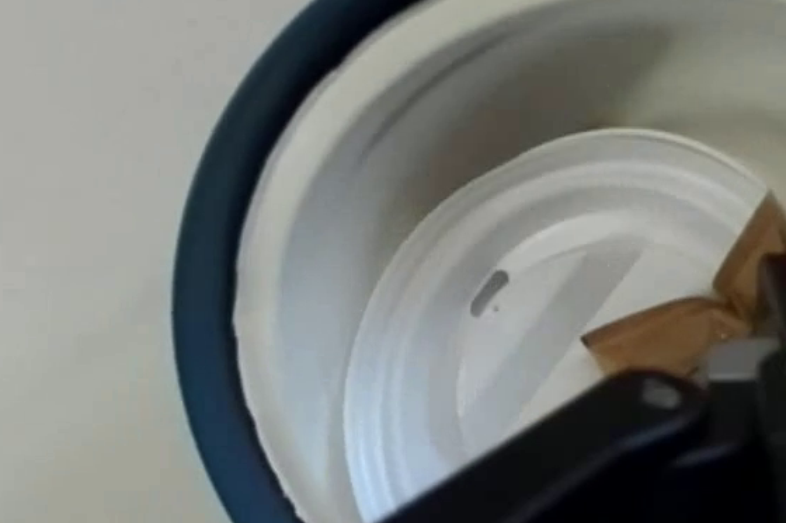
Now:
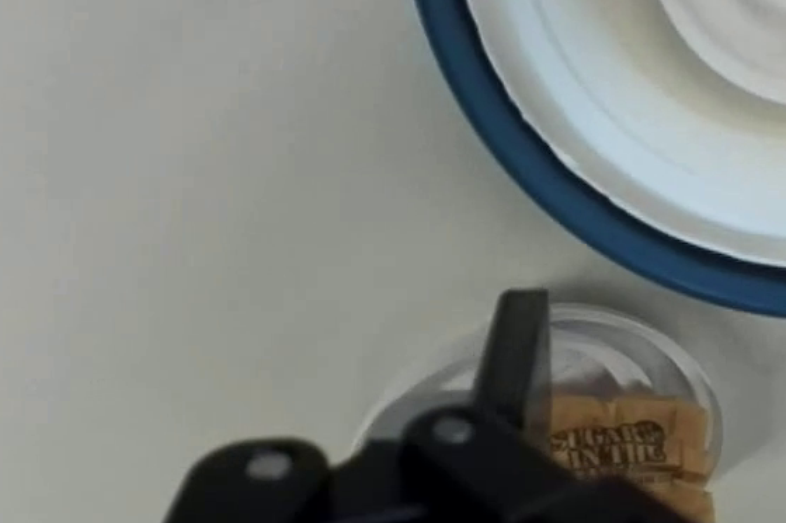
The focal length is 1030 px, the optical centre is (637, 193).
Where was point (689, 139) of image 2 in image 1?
out of view
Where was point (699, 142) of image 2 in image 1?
out of view
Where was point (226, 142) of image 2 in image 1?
[48, 417]
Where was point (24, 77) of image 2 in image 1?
out of view
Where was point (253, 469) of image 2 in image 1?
on the gripper
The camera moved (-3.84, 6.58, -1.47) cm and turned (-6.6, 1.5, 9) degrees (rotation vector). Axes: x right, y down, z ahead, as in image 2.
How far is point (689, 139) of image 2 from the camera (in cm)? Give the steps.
Match in image 1: out of view, so can't triangulate
Depth by eye ≈ 22.9 cm
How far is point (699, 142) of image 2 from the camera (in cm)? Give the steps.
Match in image 1: out of view, so can't triangulate
Depth by eye ≈ 23.0 cm
